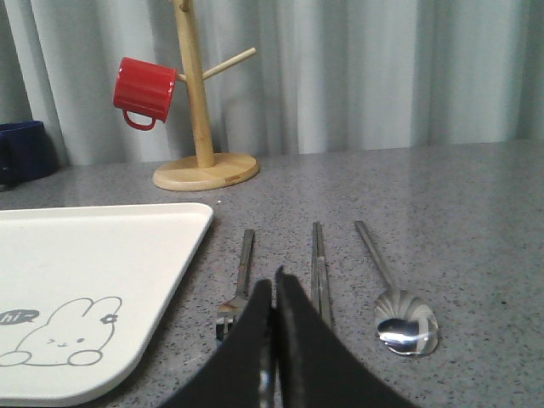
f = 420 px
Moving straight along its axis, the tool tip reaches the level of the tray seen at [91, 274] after 21 centimeters.
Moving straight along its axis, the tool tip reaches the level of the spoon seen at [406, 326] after 11 centimeters.
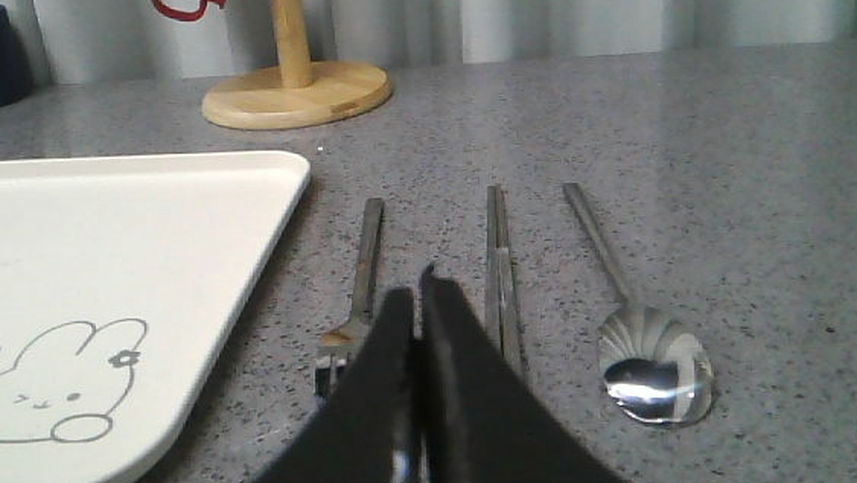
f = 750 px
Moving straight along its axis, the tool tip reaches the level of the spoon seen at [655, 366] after 11 centimeters.
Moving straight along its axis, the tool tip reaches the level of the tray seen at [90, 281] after 21 centimeters.
